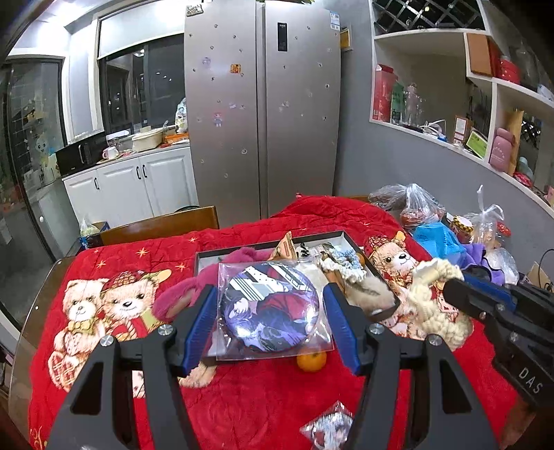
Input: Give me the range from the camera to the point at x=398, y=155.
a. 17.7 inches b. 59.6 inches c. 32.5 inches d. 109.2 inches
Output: c. 32.5 inches
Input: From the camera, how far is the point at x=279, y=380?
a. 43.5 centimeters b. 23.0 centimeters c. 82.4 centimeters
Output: b. 23.0 centimeters
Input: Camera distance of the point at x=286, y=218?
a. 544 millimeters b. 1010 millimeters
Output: a. 544 millimeters
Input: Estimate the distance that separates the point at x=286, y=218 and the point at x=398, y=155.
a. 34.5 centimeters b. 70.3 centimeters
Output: b. 70.3 centimeters
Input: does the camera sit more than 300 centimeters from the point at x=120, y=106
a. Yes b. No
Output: b. No
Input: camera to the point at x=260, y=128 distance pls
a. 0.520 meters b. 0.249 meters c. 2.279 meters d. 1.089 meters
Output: d. 1.089 meters
